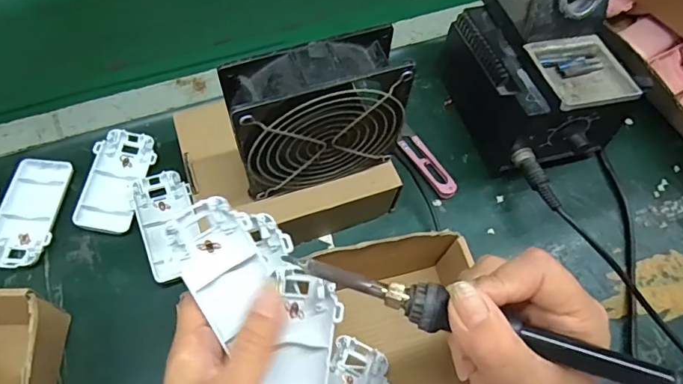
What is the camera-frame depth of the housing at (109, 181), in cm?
42.7
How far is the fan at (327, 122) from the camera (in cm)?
34.7
